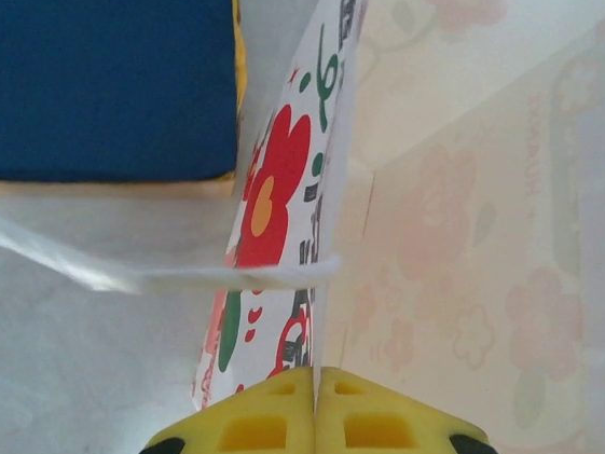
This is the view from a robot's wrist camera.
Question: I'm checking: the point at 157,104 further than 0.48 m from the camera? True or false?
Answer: False

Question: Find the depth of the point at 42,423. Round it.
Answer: About 0.31 m

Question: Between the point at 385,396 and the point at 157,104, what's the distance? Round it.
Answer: About 0.32 m

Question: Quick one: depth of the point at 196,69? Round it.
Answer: About 0.34 m

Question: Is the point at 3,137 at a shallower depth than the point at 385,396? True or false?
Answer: False

